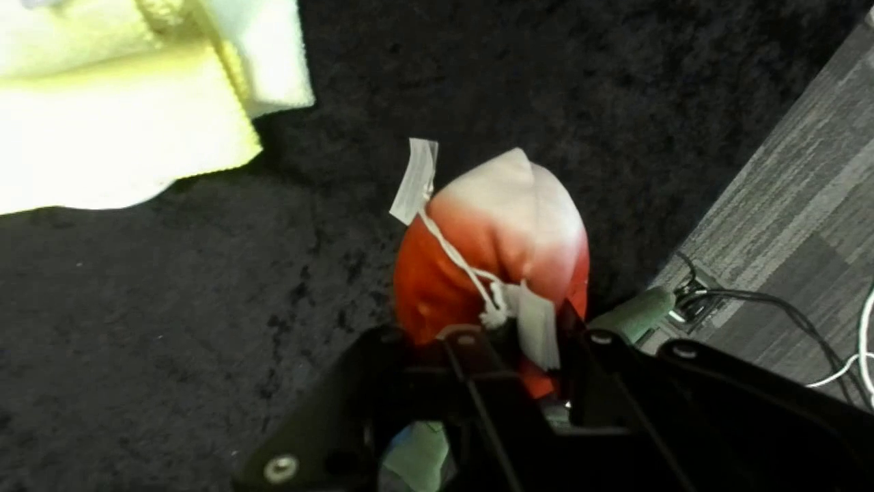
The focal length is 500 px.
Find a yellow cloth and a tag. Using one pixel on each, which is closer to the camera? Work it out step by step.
Yellow cloth: pixel (125, 120), depth ≈ 18.6 cm
Tag: pixel (538, 342), depth ≈ 13.8 cm
Comparison: 13.8 < 18.6
Answer: tag
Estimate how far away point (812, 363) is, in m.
1.433
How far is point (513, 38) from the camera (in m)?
0.225
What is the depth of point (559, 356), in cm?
14.2
